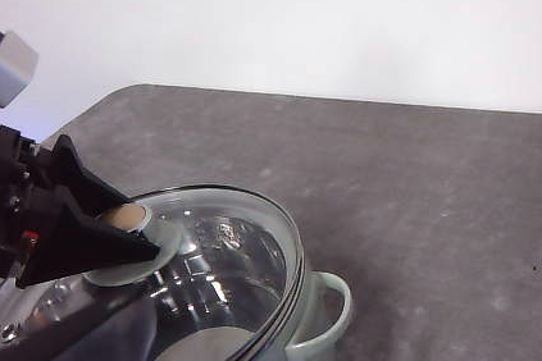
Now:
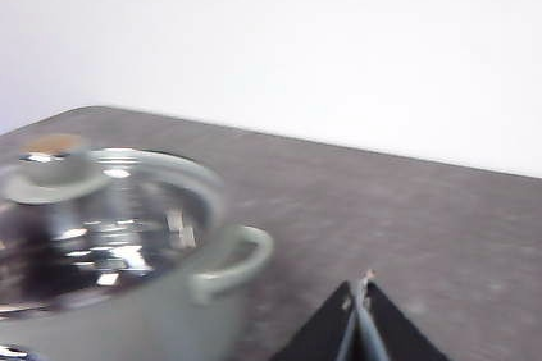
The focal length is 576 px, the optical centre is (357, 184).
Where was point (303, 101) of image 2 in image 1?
[341, 62]
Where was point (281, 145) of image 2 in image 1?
[326, 111]
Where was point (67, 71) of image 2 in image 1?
[95, 54]
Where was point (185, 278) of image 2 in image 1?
[279, 350]
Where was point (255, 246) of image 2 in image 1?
[338, 295]
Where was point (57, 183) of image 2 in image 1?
[136, 262]
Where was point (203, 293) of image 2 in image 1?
[298, 359]
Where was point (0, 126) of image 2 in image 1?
[42, 113]
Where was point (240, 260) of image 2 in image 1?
[327, 313]
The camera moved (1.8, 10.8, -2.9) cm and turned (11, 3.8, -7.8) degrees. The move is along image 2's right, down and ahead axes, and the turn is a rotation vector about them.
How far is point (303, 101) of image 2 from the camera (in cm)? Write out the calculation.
Match in image 1: (341, 62)
Lens distortion: small
Without the rotation = (341, 62) rotated by (-11, -3.8, 7.8) degrees = (312, 170)
Shift in y = 170 − 101 = 69 px
Pixels from centre = 170 − 184 = -14 px
Depth = (focal length × move down − pixels from centre × move ahead) / shift = (576 × 10.8 − (-14) × (-2.9)) / 69 = (6220.8 − 40.6) / 69 = 6180.2 / 69 = 89.6 cm
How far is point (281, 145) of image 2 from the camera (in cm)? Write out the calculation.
Match in image 1: (326, 111)
Lens distortion: small
Without the rotation = (326, 111) rotated by (-11, -3.8, 7.8) degrees = (291, 215)
Shift in y = 215 − 145 = 70 px
Pixels from centre = 215 − 184 = 31 px
Depth = (focal length × move down − pixels from centre × move ahead) / shift = (576 × 10.8 − 31 × (-2.9)) / 70 = (6220.8 − (-89.9)) / 70 = 6310.7 / 70 = 90.2 cm
